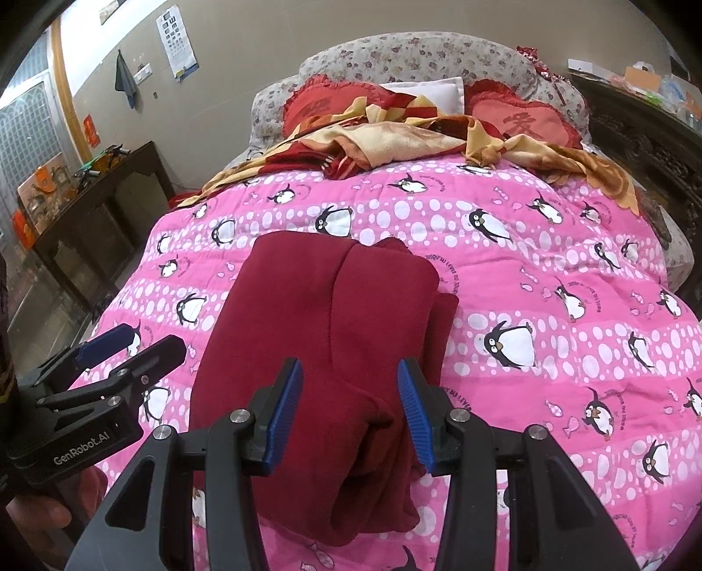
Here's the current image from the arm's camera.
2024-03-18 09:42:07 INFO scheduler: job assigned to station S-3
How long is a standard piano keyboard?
A standard 88-key piano keyboard is about 1.2 metres long.

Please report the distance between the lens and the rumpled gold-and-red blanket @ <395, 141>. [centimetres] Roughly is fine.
~36 centimetres

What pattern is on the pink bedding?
It has black-and-white penguins and pale dots on it.

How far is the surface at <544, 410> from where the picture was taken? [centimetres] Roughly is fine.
~17 centimetres

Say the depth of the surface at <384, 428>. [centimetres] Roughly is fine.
~13 centimetres

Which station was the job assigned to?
Station S-3

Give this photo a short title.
Gripper Reaching for Red Cloth

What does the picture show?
A gripper with blue-padded jaws reaches toward a folded dark red cloth on a bed with pink bedding, with pillows and another blanket behind it.

